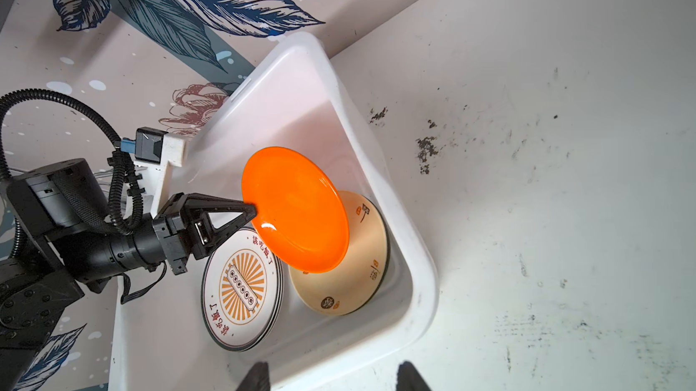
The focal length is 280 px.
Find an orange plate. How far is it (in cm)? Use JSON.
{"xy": [301, 220], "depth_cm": 34.0}
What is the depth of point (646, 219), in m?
0.239
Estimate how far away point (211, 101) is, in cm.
55.7
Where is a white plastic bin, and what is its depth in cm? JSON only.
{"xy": [290, 107], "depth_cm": 36.6}
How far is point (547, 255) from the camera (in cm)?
27.1
